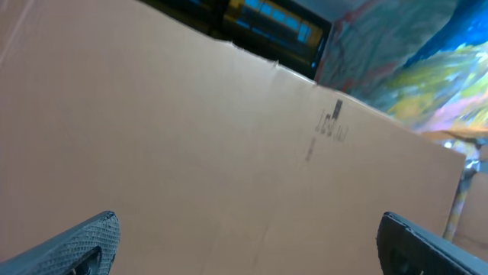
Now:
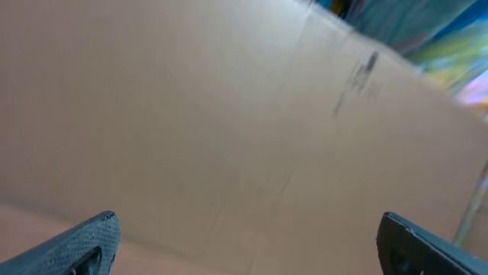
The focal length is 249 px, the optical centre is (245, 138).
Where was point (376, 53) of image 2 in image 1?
[339, 102]
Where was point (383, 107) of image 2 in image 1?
[352, 148]
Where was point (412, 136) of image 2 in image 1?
[382, 172]
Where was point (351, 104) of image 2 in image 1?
[321, 149]
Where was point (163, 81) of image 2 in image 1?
[145, 148]
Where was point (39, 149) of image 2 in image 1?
[32, 221]
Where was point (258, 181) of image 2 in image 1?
[239, 230]
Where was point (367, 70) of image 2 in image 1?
[334, 118]
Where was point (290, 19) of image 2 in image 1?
[257, 79]
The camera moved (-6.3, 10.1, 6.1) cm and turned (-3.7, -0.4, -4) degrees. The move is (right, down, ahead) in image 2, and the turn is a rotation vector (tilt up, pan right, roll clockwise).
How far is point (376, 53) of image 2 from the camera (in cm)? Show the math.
Same point in image 1: (339, 102)
Lens distortion: small
Without the rotation = (339, 102) rotated by (3.7, 0.4, 4) degrees = (345, 92)
Shift in y = 92 - 53 = 39 px
Pixels from centre = 92 - 138 = -46 px
Depth = (focal length * move down - pixels from centre * move ahead) / shift = (249 * 10.1 - (-46) * 6.1) / 39 = (2514.9 - (-280.6)) / 39 = 2795.5 / 39 = 71.7 cm
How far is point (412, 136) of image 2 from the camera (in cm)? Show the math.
Same point in image 1: (382, 172)
Lens distortion: small
Without the rotation = (382, 172) rotated by (3.7, 0.4, 4) degrees = (381, 165)
Shift in x = 381 - 412 = -31 px
Pixels from centre = 381 - 245 = 136 px
Depth = (focal length * move right - pixels from centre * move ahead) / shift = (249 * (-6.3) - 136 * 6.1) / (-31) = (-1568.7 - 829.6) / (-31) = -2398.3 / (-31) = 77.4 cm
